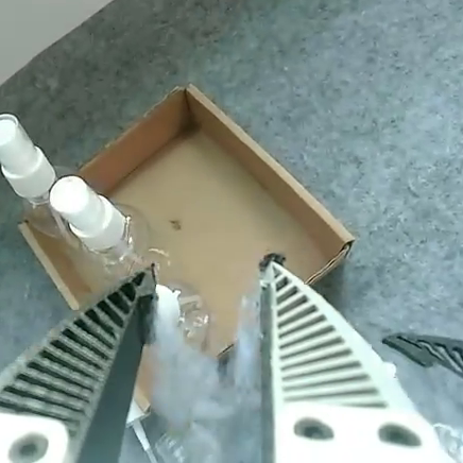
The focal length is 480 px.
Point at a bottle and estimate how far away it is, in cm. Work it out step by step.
Position in the image: (27, 170)
Edges: (14, 190), (54, 169)
Span in pixels = sqrt((54 - 14)^2 + (190 - 169)^2) = 45 px
Real span ≈ 2.3 cm
Depth = focal length * real span / span in pixels = 480 * 2.3 / 45 = 24.5 cm
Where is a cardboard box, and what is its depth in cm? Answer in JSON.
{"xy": [221, 205], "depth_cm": 33.5}
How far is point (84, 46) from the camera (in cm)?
41.9
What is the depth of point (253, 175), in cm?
33.2
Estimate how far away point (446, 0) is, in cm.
35.2
